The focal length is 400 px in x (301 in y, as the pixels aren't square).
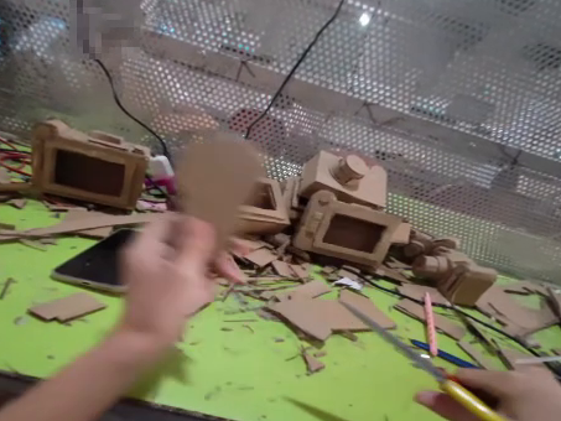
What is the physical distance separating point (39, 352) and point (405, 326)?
411mm

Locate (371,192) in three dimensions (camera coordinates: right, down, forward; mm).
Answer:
(149, -35, 700)

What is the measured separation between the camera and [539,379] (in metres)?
0.226

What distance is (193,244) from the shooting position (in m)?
0.258

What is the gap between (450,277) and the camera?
24.88 inches

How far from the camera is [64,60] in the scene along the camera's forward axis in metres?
1.313

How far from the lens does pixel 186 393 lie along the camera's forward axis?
0.835 ft

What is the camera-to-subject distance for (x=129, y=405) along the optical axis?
0.802 feet

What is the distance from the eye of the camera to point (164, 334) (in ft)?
0.707

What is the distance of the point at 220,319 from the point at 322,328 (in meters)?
0.110

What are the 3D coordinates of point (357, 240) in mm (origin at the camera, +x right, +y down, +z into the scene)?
(118, 62, 621)

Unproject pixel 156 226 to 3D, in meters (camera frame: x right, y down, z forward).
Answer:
(-0.081, 0.014, 0.262)

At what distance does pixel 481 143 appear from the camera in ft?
2.532

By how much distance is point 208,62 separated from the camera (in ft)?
2.428

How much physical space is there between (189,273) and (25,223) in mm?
348
